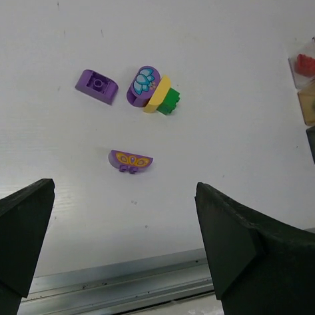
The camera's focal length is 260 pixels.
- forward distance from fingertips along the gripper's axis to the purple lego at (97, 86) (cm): 25.9
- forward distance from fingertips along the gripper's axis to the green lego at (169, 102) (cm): 25.4
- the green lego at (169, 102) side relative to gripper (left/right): right
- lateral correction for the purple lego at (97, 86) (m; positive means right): -0.052
